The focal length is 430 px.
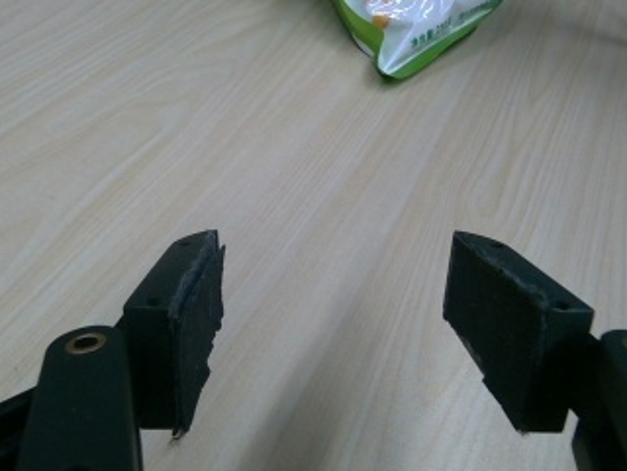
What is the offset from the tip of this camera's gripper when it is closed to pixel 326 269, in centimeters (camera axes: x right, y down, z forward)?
(0.0, 0.7, 6.1)

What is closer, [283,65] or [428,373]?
[428,373]

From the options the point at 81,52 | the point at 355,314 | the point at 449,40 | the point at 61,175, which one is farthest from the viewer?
the point at 449,40

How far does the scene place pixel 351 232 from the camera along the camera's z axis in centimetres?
18.7

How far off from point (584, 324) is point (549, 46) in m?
0.29

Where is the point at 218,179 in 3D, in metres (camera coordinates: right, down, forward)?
(-0.044, -0.026, 0.197)

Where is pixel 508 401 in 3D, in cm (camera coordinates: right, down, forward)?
(3.6, 3.1, 8.0)

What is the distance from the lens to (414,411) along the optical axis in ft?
0.48

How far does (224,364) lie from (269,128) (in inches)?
4.86

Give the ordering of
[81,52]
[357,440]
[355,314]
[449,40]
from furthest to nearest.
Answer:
[449,40] > [81,52] > [355,314] > [357,440]

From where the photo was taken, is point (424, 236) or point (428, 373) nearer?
point (428, 373)

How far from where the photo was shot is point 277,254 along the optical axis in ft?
0.58

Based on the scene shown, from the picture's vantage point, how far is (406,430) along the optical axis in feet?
0.47

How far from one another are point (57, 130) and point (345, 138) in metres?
0.14

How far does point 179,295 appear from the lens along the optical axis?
73mm

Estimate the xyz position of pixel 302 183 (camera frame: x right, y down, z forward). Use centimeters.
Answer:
(-0.5, -2.4, 20.1)

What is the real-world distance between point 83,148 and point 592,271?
23.9 centimetres

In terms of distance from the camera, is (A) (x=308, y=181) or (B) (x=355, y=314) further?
(A) (x=308, y=181)

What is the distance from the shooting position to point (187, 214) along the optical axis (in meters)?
0.18

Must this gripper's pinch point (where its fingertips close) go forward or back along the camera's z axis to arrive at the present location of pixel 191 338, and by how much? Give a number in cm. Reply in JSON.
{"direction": "back", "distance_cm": 3.9}

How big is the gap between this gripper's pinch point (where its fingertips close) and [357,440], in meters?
0.07

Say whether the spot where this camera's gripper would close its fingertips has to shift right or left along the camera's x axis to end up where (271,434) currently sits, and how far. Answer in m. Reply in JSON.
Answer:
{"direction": "left", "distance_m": 0.019}

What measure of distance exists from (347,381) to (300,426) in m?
0.02

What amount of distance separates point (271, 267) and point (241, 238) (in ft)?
0.06

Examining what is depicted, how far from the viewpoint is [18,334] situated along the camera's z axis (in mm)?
146

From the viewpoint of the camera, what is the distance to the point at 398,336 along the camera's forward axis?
16.2 centimetres

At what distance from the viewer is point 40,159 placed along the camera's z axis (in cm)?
19.3
